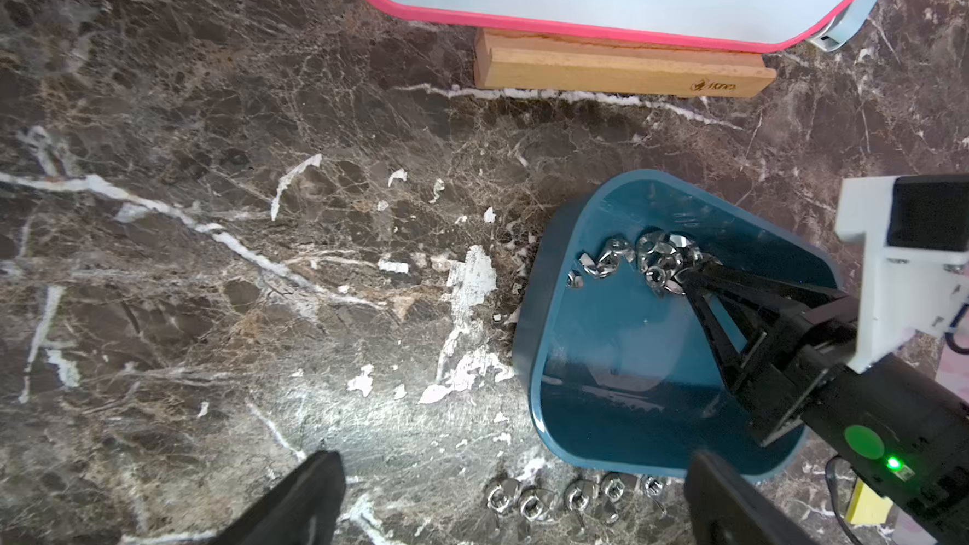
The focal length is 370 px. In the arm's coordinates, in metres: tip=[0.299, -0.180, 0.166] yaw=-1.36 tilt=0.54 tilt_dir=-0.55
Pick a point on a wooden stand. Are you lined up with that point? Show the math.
Wooden stand: at (520, 59)
Where the gripper would land: (423, 326)
Gap right in the picture ≈ 0.039 m
Gap up in the picture ≈ 0.133 m
Picture right, in the arm's axes = (cos(yaw), sin(yaw)) = (cos(-1.36), sin(-1.36)) = (0.209, -0.978)
Picture up, in the arm's axes = (-sin(yaw), cos(yaw)) = (0.978, 0.209)
Move = gap right · picture right + gap up · picture up = 0.039 · (0.209, -0.978) + 0.133 · (0.978, 0.209) = (0.138, -0.010) m
Target = tip + move = (0.299, -0.180) + (0.138, -0.010) = (0.437, -0.190) m
Distance to move = √(0.138² + (-0.010)²) = 0.138 m
Lined up (within 0.02 m)? 0.138 ≥ 0.02, so no
